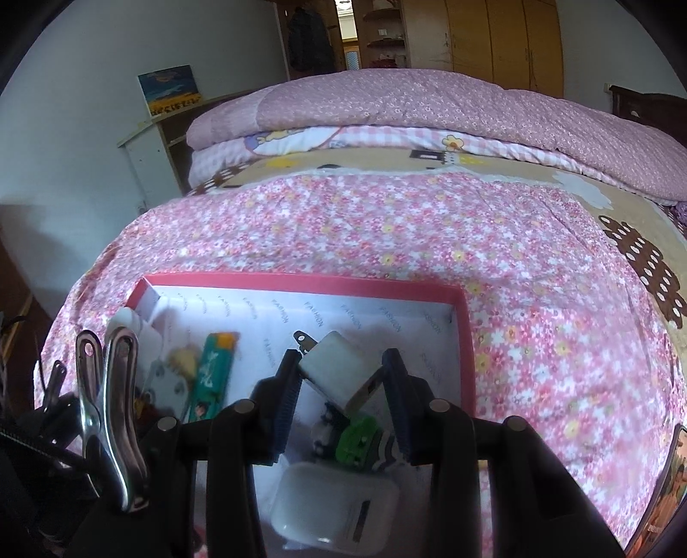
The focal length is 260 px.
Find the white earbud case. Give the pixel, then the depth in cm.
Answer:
(335,510), 8.2 cm

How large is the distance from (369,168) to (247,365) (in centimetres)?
42.8

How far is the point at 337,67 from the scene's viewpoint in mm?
2090

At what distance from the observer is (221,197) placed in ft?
1.228

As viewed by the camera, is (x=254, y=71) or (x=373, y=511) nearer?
(x=373, y=511)

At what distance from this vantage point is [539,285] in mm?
188

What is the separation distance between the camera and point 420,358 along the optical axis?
0.155 metres

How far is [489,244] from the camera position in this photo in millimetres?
244

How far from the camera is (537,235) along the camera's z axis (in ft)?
0.820

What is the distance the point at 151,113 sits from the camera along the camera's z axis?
1008mm

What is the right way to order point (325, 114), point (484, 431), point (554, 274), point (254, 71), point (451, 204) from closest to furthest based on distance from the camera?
1. point (484, 431)
2. point (554, 274)
3. point (451, 204)
4. point (325, 114)
5. point (254, 71)

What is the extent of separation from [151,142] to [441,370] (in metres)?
1.492

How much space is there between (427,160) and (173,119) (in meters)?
1.265

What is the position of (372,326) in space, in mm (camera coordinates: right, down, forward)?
(19, 25, 174)

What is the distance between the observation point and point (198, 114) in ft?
3.461

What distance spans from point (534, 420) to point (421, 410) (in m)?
0.111

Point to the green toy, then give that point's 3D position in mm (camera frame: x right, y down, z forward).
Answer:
(358, 437), at (7, 66, 105)

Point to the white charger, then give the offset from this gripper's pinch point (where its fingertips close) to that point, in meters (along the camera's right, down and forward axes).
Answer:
(338,368), offset (-0.003, -0.005, -0.027)

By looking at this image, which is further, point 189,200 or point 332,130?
point 332,130

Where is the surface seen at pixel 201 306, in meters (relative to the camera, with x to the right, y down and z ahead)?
(-0.126, 0.015, 0.209)
